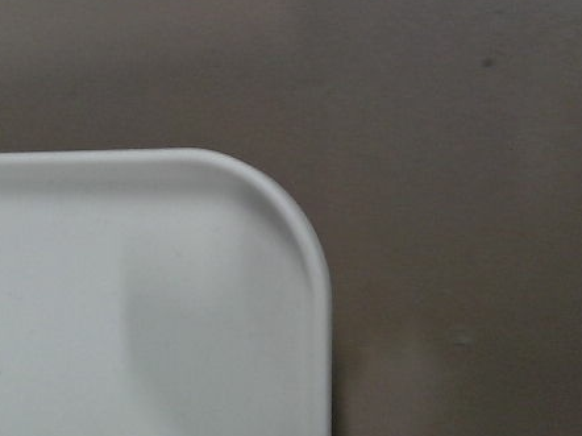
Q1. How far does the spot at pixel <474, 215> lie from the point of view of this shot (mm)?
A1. About 212 millimeters

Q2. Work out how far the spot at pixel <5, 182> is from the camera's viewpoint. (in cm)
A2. About 16.1 centimeters

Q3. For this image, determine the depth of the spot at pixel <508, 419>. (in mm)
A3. About 210 millimeters

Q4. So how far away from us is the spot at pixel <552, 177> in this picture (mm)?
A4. About 204 millimeters

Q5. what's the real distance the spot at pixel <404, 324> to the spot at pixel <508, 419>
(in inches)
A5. About 1.8 inches

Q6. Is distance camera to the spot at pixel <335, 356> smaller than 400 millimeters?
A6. Yes

